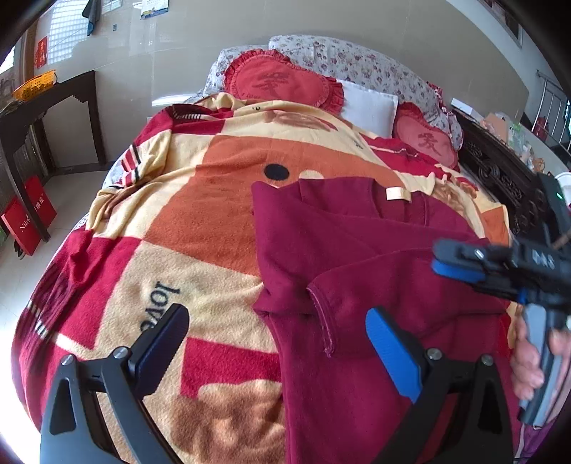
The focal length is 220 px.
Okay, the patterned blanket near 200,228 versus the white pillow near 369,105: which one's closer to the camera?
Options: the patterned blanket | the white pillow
the patterned blanket
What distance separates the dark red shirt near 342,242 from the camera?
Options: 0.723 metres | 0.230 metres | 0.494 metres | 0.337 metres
0.230 metres
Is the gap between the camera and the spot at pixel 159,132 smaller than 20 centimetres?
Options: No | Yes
No
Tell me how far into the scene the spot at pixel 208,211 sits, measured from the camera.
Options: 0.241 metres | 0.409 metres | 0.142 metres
0.241 metres
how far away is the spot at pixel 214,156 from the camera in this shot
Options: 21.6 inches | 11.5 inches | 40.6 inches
11.5 inches
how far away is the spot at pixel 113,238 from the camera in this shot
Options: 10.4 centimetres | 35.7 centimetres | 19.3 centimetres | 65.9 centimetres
19.3 centimetres
